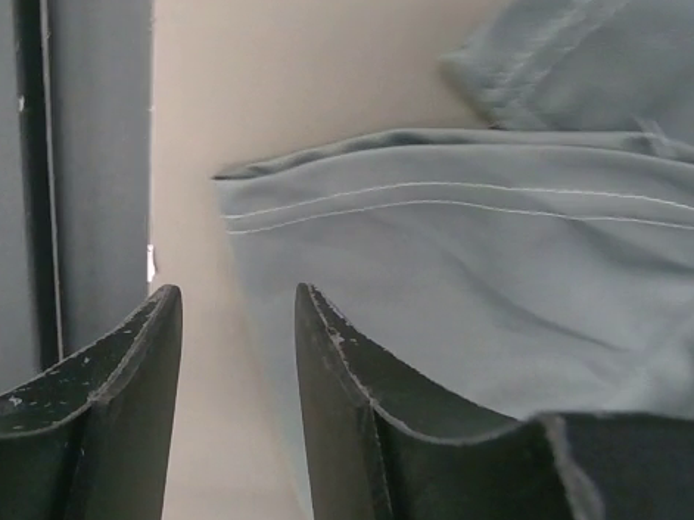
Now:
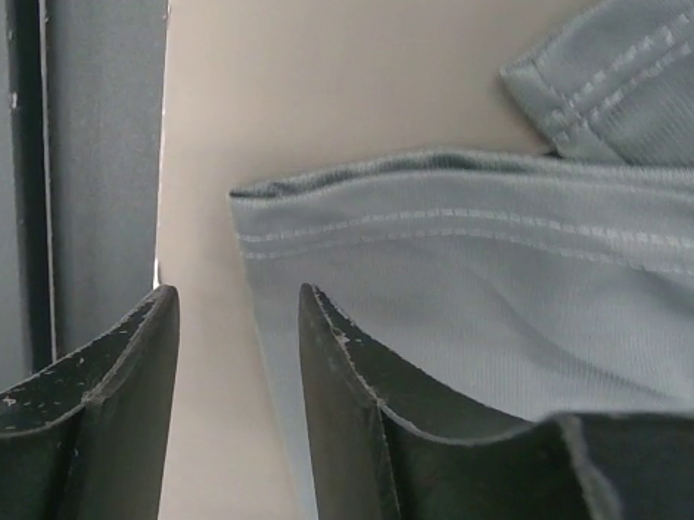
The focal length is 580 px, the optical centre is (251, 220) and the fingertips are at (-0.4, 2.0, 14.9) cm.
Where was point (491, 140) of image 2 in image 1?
[437, 119]
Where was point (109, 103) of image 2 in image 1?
[105, 106]
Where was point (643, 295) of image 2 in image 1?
[581, 248]
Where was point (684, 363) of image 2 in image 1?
[627, 313]
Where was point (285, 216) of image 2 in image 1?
[263, 195]
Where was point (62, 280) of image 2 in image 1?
[66, 274]
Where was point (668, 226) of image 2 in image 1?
[595, 182]
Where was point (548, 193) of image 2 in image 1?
[491, 160]
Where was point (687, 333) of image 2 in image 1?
[625, 281]
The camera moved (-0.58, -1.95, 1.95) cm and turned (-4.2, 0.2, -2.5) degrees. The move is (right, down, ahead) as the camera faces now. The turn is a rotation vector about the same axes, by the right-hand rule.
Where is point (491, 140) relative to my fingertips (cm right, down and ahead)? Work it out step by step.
Match in image 1: (437, 119)
Lens distortion: small
With the camera's turn undone = (437, 119) rotated by (4.2, -0.2, 2.5) degrees = (443, 83)
Disparity in y = 83 - 140 = -57 px
Pixels from centre = 83 - 220 = -137 px
Depth = (focal length · move down - pixels from centre · move ahead) / disparity = (580 · (-1.95) - (-137) · 1.95) / (-57) = (-1131 - (-267.15)) / (-57) = -863.85 / (-57) = 15.2 cm
Right of the camera = (x - centre x) · depth / focal length = (491 - 251) · 15.2 / 580 = 6.3 cm
Down from the camera = (y - centre y) · depth / focal length = (140 - 220) · 15.2 / 580 = -2.1 cm
From the fingertips = (right, down, depth) - fingertips = (6.3, -2.1, 15.2) - (-0.4, 2.0, 14.9) = (6.7, -4.1, 0.3) cm
If I closed now, would that point be between the fingertips? no
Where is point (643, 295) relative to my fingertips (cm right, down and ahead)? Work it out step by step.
Match in image 1: (581, 248)
Lens distortion: small
With the camera's turn undone = (581, 248) rotated by (4.2, -0.2, 2.5) degrees = (577, 220)
Disparity in y = 220 - 295 = -75 px
Pixels from centre = 220 - 220 = 0 px
Depth = (focal length · move down - pixels from centre · move ahead) / disparity = (580 · (-1.95) - 0 · 1.95) / (-75) = (-1131 - 0) / (-75) = -1131 / (-75) = 15.1 cm
Right of the camera = (x - centre x) · depth / focal length = (643 - 251) · 15.1 / 580 = 10.2 cm
Down from the camera = (y - centre y) · depth / focal length = (295 - 220) · 15.1 / 580 = 2.0 cm
From the fingertips = (right, down, depth) - fingertips = (10.2, 2.0, 15.1) - (-0.4, 2.0, 14.9) = (10.6, 0.0, 0.2) cm
If I closed now, would that point be between the fingertips? no
